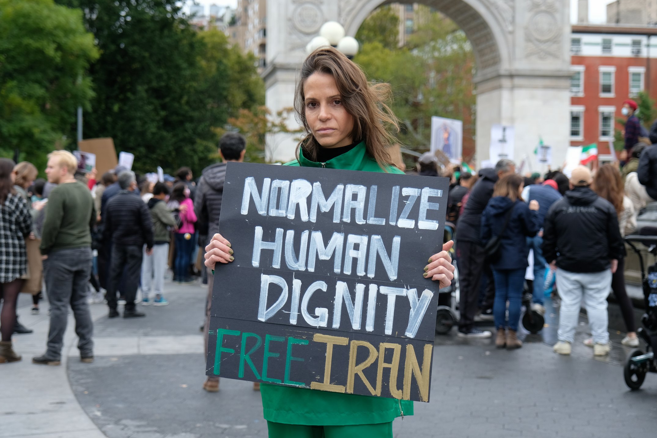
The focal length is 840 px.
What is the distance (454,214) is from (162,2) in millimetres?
30258

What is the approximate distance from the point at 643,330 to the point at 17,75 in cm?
2827

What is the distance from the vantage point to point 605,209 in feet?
27.6

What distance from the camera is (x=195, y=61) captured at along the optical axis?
41.3 meters

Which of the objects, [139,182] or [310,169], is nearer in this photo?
[310,169]

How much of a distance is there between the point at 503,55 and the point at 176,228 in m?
20.1

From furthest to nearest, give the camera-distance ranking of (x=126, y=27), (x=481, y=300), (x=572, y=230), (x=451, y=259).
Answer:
1. (x=126, y=27)
2. (x=481, y=300)
3. (x=572, y=230)
4. (x=451, y=259)

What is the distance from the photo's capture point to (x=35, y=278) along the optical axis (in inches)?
354

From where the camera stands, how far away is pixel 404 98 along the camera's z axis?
202 feet

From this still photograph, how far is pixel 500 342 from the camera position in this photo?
9298mm

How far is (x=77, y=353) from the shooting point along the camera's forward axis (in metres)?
8.83

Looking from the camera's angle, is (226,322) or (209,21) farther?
(209,21)

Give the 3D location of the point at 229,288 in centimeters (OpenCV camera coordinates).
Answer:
(-34, 24, 287)

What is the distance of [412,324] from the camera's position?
274 centimetres

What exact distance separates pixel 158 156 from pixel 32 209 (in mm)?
27217

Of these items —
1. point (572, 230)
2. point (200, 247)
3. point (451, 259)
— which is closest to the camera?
point (451, 259)

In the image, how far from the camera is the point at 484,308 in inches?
453

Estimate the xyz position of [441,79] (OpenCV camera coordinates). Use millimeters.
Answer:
(8147, -10115, 60371)

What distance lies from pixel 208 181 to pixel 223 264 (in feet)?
15.8

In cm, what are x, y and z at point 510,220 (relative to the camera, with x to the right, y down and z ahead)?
(203, 2, 932)

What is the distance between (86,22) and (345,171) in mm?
37601

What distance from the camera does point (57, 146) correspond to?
29.0 meters

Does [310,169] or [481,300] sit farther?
[481,300]
